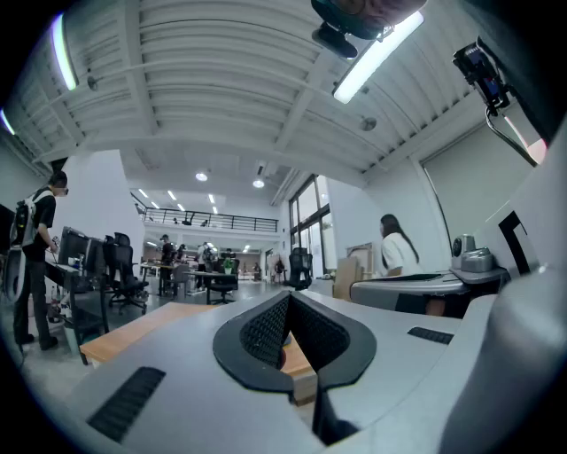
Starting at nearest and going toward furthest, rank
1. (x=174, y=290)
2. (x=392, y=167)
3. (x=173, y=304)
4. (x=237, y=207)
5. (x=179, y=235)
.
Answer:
(x=173, y=304), (x=392, y=167), (x=174, y=290), (x=179, y=235), (x=237, y=207)

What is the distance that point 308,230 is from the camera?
17.630 ft

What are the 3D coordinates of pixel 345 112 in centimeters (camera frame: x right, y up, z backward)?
(78.4, 152.4, -140.5)

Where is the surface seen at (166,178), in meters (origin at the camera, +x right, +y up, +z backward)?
(-5.861, 2.280, -5.058)

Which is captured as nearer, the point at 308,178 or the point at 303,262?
the point at 303,262

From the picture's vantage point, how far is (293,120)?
4.648ft

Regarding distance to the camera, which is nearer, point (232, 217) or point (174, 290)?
point (174, 290)

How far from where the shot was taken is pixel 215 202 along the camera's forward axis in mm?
6761

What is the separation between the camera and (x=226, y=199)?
6.94 meters

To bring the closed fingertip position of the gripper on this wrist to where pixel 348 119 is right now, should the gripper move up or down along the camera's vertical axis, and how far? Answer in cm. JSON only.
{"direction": "up", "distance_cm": 155.1}

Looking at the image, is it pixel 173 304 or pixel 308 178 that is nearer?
pixel 173 304

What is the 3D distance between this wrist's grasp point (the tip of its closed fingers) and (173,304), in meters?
1.43

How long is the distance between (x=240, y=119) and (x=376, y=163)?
2623 millimetres

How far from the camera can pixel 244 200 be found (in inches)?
286.32

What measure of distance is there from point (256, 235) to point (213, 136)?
5719 millimetres

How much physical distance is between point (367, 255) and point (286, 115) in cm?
276.6

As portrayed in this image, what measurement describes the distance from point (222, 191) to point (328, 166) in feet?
19.50

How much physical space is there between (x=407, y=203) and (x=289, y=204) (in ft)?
19.35

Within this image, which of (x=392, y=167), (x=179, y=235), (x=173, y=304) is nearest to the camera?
(x=173, y=304)

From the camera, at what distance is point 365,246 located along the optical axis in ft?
8.32

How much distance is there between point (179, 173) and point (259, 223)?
4779 mm

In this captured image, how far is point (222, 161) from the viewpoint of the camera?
5224 mm

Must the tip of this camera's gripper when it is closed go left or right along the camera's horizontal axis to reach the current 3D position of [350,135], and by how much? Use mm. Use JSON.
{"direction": "right", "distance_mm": 978}

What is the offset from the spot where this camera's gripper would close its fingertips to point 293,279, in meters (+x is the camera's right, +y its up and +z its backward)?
(0.116, -1.030, -2.457)

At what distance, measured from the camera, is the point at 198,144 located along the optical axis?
4.944 ft

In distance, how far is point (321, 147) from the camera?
2.03m

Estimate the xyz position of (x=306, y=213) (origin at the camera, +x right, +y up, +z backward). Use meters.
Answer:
(0.800, 0.525, -5.713)
